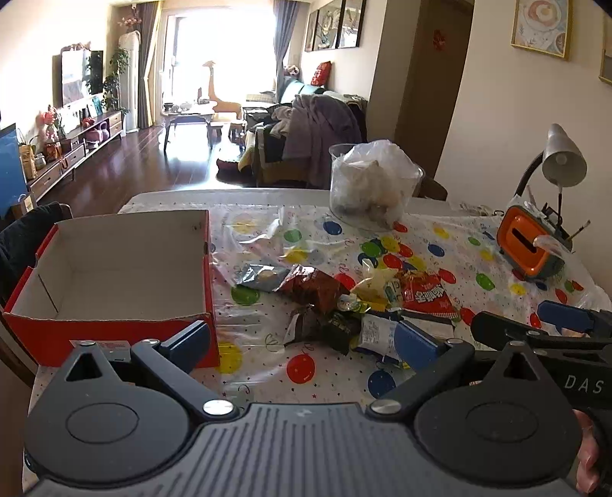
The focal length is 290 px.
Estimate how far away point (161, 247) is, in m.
0.431
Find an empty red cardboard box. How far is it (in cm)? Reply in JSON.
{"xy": [114, 324], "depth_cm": 23.4}
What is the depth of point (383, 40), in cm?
170.5
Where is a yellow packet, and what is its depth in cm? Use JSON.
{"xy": [375, 287], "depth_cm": 44.1}
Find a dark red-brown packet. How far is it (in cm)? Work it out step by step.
Location: (314, 287)
Edge pixels: (287, 275), (336, 302)
Span in pixels = √((336 − 287)² + (302 − 275)²) = 56 px
Physical span ≈ 8.4 cm
Depth = focal length × physical span / span in pixels = 290 × 8.4 / 56 = 43.5 cm
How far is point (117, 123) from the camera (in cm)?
322.8
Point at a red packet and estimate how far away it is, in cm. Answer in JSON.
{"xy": [428, 294], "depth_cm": 44.9}
